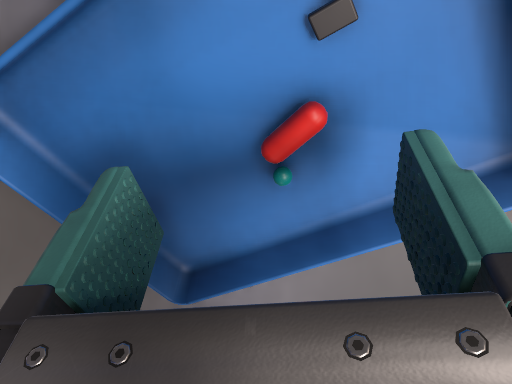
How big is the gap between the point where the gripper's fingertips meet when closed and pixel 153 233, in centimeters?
5.0

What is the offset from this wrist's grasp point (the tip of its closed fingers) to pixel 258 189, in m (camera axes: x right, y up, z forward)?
(-0.002, 0.000, 0.058)

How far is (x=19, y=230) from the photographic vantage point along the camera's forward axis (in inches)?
8.91

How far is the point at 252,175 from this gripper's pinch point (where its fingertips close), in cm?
5.2

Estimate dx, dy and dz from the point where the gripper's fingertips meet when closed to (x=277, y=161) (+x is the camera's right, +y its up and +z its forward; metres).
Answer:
(0.006, 0.013, 0.028)

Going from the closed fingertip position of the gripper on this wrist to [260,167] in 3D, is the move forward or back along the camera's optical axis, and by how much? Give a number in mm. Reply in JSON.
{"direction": "forward", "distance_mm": 47}

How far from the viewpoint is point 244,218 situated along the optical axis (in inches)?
8.08

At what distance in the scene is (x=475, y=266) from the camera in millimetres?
74

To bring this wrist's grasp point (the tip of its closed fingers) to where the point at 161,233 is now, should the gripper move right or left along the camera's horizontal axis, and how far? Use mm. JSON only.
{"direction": "left", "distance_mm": 44}

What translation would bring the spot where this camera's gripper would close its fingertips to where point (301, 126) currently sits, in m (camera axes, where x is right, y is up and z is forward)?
(0.016, 0.027, 0.014)

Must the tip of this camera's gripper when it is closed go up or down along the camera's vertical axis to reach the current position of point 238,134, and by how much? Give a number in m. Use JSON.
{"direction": "up", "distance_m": 0.026}

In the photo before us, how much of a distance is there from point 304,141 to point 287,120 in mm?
12

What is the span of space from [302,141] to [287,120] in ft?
0.04

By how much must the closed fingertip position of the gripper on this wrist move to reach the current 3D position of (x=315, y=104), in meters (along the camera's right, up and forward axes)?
(0.021, 0.035, 0.013)

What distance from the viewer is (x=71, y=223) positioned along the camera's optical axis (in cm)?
10.6

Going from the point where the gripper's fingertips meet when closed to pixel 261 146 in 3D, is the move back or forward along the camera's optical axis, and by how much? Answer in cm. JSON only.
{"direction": "forward", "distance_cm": 2.8}

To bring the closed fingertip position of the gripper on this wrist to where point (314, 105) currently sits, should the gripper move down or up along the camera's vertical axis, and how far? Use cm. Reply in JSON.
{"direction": "up", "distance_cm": 3.5}

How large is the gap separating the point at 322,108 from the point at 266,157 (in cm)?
3.3

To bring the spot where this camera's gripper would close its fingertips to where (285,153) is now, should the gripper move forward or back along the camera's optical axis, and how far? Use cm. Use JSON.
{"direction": "forward", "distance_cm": 2.4}

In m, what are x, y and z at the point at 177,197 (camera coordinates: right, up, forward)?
(-0.044, -0.003, 0.196)
